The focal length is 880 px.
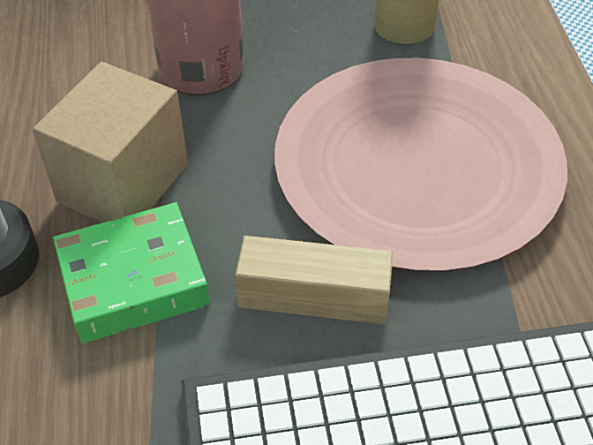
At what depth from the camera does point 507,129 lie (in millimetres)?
691

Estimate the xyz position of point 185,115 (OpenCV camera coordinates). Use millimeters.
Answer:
(-90, -88, 718)

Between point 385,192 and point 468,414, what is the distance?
19.0 centimetres

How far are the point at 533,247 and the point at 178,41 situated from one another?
0.309 metres

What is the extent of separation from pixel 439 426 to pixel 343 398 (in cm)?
5.8

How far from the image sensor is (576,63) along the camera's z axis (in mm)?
756

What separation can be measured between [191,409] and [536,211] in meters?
0.281

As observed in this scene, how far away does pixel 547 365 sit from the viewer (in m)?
0.552

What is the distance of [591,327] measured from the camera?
0.573 metres

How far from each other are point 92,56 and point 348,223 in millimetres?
294

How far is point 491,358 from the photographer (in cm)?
55.5

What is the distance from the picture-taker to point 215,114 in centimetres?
71.8

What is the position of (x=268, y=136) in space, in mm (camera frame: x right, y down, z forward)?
(-22, -68, 702)

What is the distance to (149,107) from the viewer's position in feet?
2.005

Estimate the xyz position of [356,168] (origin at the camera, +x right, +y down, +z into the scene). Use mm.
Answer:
(46, -41, 674)

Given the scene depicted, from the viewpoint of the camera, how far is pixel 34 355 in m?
0.579

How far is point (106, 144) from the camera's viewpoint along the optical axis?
589mm

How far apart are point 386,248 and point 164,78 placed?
0.815 ft
